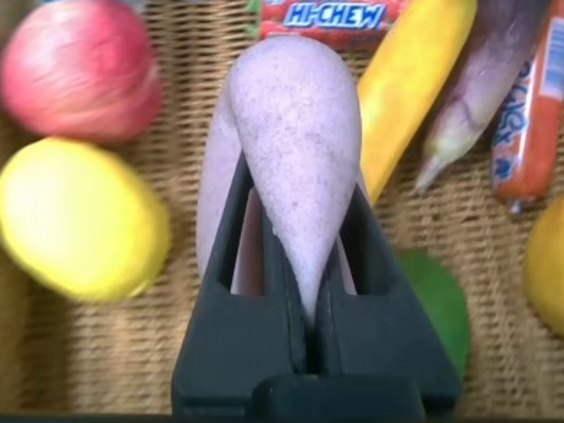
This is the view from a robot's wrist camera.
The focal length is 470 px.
Q: Find the distance between the red HI-CHEW candy pack at <346, 19> and the red apple at <80, 84>. Report lengths in m. Digits only.
A: 0.139
Q: What's the minimum gripper opening that fits around the yellow lemon at <80, 214> in m? Digits only.
A: 0.078
Q: Can you measure the yellow lemon at <80, 214> to the long yellow banana at <401, 83> in m? Digits only.
A: 0.150
Q: Tell me the distance from the viewpoint to the red HI-CHEW candy pack at <346, 19>. Report lengths in m. Digits only.
A: 0.245
Q: How far is the red apple from me, looking through this camera in m? Digits only.
A: 0.191
Q: Distance of the long yellow banana from the lens in m? Digits only.
A: 0.213
